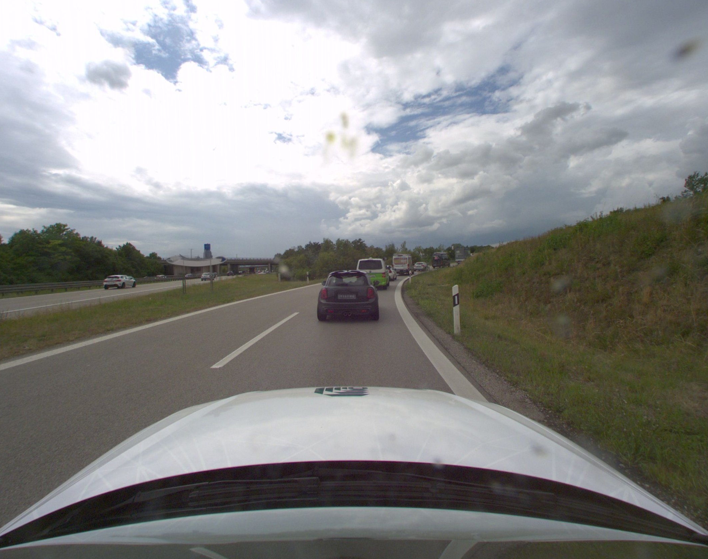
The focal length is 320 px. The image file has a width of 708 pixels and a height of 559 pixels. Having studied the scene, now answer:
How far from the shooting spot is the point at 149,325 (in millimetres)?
8552

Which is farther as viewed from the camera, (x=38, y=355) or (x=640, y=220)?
(x=640, y=220)

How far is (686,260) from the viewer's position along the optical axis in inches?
298

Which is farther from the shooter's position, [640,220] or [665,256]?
[640,220]

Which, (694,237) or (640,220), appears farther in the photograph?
(640,220)

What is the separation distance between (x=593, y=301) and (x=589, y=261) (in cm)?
296

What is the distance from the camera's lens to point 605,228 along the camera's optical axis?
1209cm

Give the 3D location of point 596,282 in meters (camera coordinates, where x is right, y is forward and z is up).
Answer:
(6.58, 9.28, -0.07)

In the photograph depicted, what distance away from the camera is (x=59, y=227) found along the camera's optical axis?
60.4m

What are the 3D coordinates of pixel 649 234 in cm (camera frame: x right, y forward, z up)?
(834, 966, 127)

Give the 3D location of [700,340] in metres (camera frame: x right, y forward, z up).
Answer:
(5.65, 5.71, -0.96)

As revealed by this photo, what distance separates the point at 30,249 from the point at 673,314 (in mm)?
79667

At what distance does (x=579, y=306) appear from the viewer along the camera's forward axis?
9059mm

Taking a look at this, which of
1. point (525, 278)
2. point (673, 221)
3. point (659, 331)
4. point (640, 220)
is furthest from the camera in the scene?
point (525, 278)

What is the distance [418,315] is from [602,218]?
28.4ft

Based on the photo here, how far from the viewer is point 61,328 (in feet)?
27.8

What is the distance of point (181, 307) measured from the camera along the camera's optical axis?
12.6 meters

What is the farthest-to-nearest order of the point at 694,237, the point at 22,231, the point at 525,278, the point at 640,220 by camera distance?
the point at 22,231
the point at 525,278
the point at 640,220
the point at 694,237

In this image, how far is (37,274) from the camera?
52279 mm

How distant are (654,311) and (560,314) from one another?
91.7 inches

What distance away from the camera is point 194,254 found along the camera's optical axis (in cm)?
2210

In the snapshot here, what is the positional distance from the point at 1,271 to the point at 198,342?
61734mm

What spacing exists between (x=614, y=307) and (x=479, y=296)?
7522 mm
